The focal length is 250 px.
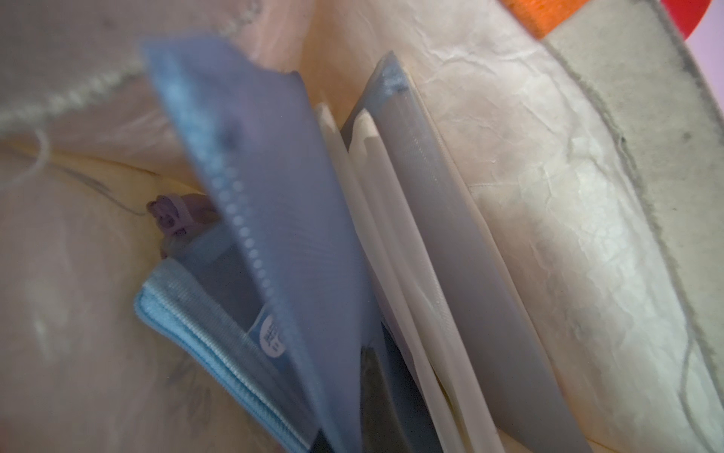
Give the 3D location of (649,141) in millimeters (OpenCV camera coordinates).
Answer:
(126, -32, 109)

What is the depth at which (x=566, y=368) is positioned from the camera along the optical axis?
158 mm

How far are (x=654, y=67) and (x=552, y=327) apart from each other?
0.133m

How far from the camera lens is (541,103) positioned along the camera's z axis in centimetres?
12.4

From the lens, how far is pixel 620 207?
0.403 ft

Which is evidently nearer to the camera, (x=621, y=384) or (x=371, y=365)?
(x=371, y=365)

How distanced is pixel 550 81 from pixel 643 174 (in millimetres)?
57

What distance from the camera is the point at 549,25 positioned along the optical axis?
9.9 cm

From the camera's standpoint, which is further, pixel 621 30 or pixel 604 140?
pixel 604 140

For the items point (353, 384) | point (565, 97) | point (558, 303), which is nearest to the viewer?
point (353, 384)

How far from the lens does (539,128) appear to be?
13.3cm

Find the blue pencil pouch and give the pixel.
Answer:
(266, 204)

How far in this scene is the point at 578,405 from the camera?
6.21 inches

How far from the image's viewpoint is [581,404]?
0.156m

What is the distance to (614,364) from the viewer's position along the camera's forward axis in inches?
5.29

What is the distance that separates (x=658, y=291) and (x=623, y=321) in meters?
0.020

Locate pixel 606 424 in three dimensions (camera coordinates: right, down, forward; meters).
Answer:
(0.143, 0.108, 0.145)

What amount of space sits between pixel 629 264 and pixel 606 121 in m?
0.065
